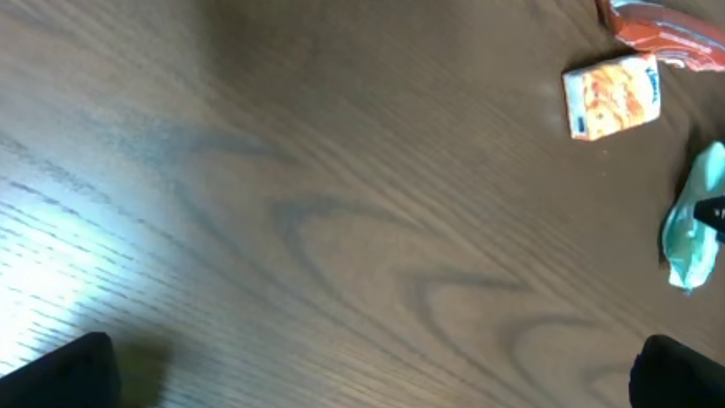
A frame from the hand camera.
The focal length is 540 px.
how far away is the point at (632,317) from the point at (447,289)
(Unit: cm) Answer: ~19.7 cm.
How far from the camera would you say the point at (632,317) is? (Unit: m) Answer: ~0.482 m.
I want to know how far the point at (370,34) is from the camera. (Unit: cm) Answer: ~35.4 cm.
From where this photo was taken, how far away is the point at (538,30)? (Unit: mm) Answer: ~399 mm.
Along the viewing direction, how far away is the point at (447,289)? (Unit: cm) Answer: ~40.8 cm.
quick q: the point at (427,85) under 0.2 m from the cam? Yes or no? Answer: No.
